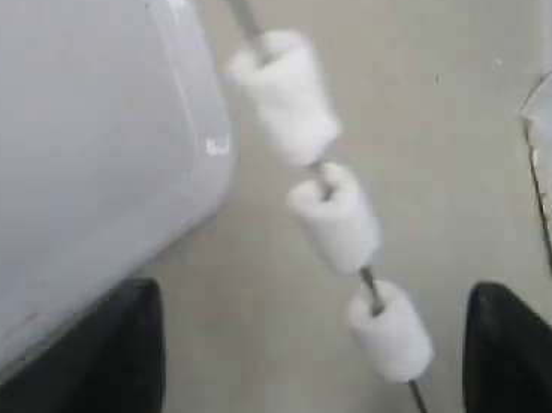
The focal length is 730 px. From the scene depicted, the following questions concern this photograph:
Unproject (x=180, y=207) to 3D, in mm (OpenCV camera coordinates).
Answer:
(-39, 0, 303)

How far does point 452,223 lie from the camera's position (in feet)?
1.859

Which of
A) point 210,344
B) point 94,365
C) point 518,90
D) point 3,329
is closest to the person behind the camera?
point 94,365

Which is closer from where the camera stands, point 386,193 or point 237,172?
point 237,172

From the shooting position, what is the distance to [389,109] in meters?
0.486

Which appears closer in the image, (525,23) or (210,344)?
(210,344)

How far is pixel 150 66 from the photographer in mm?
294

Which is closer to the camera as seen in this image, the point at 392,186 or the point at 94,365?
the point at 94,365

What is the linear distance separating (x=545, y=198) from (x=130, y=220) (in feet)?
1.898

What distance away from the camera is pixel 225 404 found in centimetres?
33.2

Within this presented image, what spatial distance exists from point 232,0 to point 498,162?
1.306 ft

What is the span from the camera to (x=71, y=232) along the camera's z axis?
0.861 ft

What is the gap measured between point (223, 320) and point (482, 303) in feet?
0.765

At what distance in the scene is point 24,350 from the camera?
0.243 metres

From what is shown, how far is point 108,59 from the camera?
276 millimetres

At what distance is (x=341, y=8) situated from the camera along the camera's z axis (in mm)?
437

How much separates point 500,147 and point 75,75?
498 mm

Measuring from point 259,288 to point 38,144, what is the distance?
141 mm

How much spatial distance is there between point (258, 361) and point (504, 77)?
46.2 cm

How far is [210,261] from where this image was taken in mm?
327

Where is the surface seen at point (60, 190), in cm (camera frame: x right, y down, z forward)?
(-7.4, -0.6, 25.9)

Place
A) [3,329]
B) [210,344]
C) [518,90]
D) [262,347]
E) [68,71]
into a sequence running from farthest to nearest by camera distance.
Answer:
1. [518,90]
2. [262,347]
3. [210,344]
4. [68,71]
5. [3,329]

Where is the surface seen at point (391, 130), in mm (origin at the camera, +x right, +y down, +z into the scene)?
(77, -50, 486)
